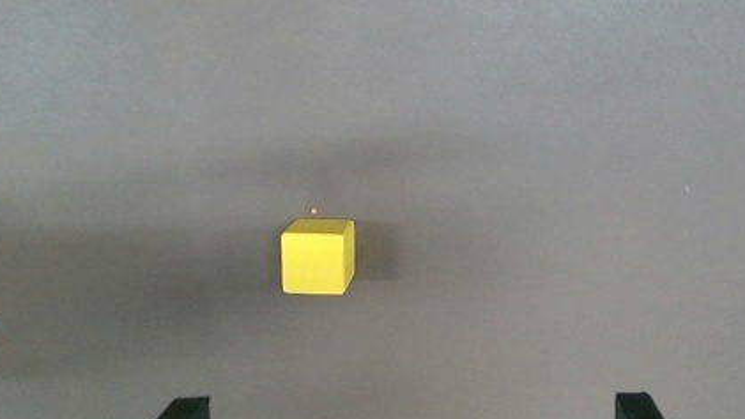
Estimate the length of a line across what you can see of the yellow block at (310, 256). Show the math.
Real span ≈ 5.6 cm
Opposite edges: (282, 256), (354, 256)
Span in the image = 354 − 282 = 72 px
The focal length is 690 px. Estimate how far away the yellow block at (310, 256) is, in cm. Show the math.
Depth = focal length × real span ÷ span in the image = 690 × 5.6 ÷ 72 = 53.7 cm
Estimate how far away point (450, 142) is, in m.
0.563
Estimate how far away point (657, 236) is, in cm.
56.9
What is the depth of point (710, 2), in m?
0.538
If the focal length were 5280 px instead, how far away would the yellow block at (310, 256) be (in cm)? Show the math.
Depth = focal length × real span ÷ span in the image = 5280 × 5.6 ÷ 72 = 410.7 cm
